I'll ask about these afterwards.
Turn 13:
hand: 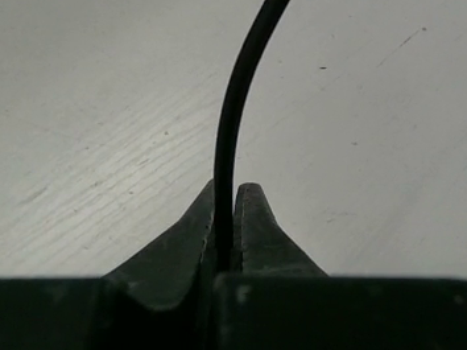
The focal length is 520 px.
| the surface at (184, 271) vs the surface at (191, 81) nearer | surface at (184, 271) |
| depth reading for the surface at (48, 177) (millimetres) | 223 |
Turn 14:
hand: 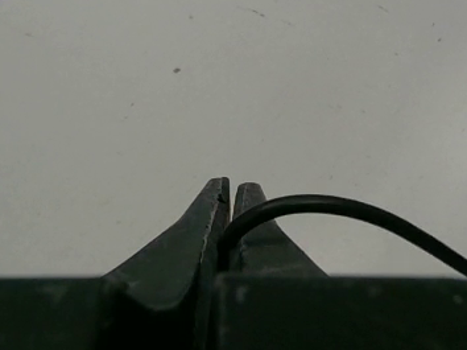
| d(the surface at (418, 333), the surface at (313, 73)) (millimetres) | 478 |
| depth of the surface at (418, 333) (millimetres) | 33 |
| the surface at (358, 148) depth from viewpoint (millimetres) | 451 |
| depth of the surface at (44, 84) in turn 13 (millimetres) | 247 |
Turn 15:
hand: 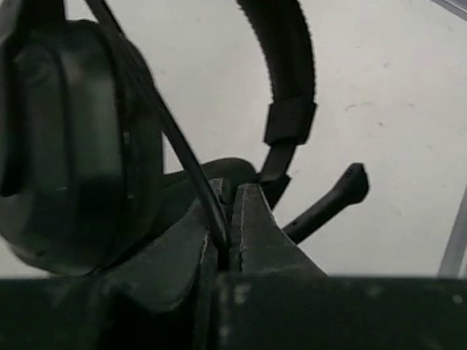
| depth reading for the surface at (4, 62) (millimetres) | 174 |
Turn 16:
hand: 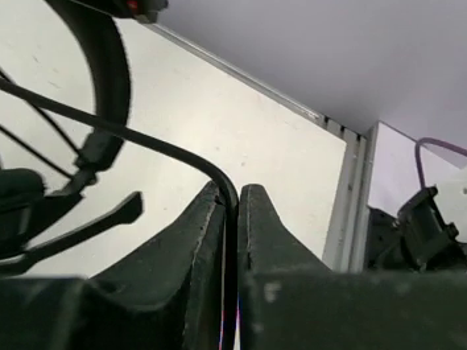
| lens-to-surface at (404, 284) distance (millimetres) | 35 |
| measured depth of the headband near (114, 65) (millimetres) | 321 |
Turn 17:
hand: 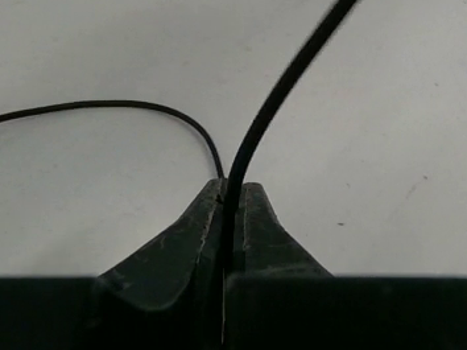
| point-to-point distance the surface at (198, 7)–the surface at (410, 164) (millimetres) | 160 |
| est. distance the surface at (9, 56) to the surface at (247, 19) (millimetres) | 139 |
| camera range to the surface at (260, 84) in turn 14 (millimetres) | 488 |
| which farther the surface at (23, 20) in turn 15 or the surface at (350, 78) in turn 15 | surface at (350, 78) in turn 15 |
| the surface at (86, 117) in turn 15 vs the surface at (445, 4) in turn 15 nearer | surface at (86, 117) in turn 15 |
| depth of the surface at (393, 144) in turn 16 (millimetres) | 806 |
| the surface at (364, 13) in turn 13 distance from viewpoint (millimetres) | 280 |
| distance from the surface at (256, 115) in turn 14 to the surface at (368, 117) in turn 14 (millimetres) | 102 |
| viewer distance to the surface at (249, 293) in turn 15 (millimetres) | 35 |
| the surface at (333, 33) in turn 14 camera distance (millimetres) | 520 |
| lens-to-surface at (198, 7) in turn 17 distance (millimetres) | 311 |
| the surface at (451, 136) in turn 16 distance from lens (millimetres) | 808 |
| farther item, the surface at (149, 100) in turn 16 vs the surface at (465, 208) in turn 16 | surface at (149, 100) in turn 16 |
